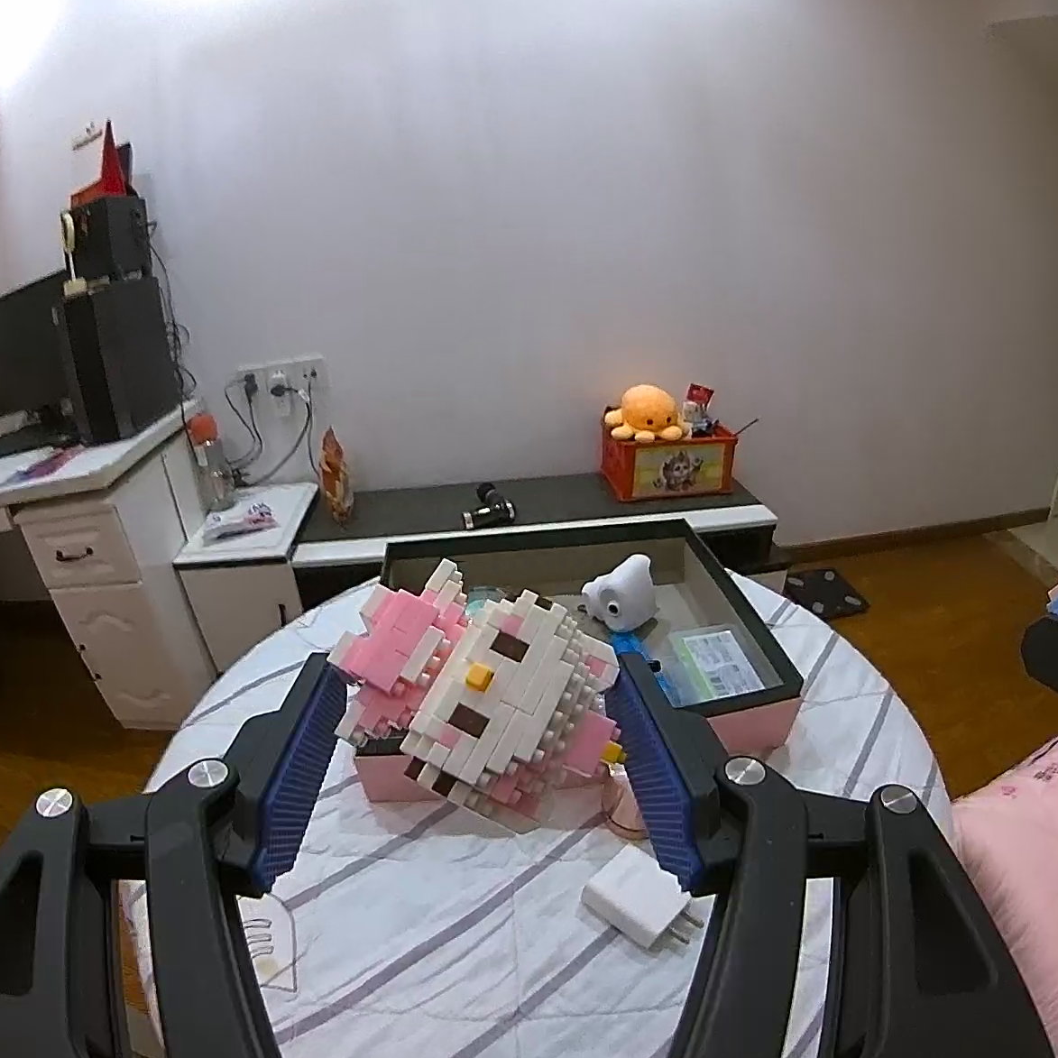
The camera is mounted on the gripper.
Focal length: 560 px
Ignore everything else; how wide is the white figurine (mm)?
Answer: 54 mm
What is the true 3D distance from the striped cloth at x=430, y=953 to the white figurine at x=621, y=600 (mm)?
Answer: 289 mm
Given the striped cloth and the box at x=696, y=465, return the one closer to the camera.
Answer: The striped cloth
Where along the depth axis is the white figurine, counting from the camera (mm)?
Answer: 419 mm
